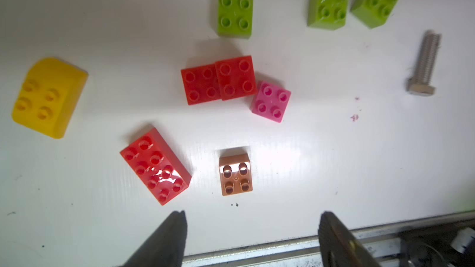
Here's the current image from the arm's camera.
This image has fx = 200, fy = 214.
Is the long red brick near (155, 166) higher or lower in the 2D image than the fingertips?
In the 2D image, the long red brick near (155, 166) appears higher than the fingertips.
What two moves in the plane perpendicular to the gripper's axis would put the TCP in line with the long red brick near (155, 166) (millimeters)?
You'd move 90 mm to the left and 38 mm down.
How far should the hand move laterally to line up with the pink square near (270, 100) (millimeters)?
I'd say 17 mm to the right.
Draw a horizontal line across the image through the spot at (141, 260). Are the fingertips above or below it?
In the image, the fingertips are above the spot at (141, 260).
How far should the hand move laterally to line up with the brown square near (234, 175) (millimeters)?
I'd say 18 mm to the left.
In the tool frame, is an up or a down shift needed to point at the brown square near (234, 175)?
For pointing at the brown square near (234, 175), the required vertical shift in the gripper's frame is down.
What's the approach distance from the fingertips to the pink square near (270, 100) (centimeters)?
11.0 cm in the pointing direction.
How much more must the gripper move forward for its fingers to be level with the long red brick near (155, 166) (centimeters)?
Still 7.8 cm.
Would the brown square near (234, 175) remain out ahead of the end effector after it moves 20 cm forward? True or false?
false
